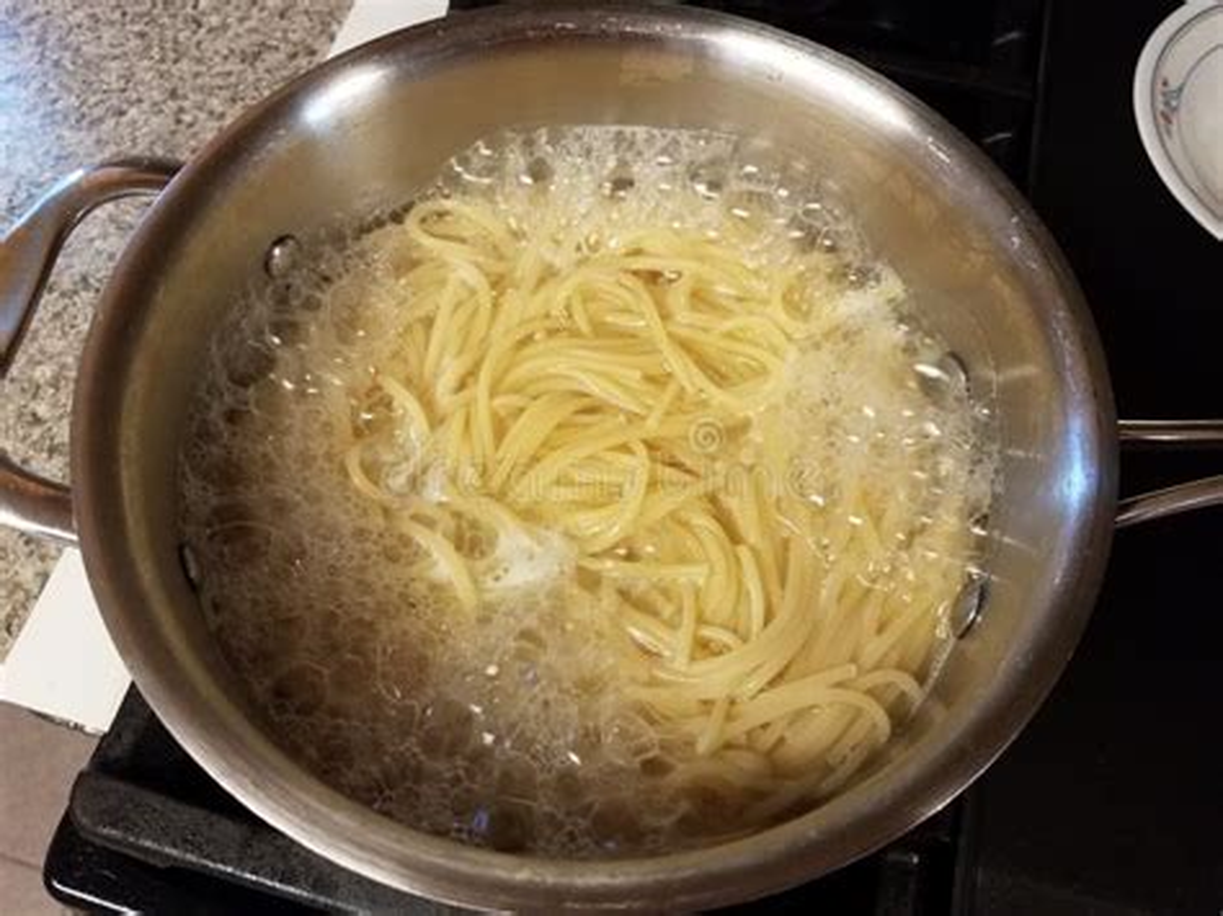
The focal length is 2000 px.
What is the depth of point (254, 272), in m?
0.527
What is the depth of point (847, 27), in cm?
62.6
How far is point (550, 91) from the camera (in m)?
0.536
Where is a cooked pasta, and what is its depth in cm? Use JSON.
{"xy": [651, 470], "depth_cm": 52.5}
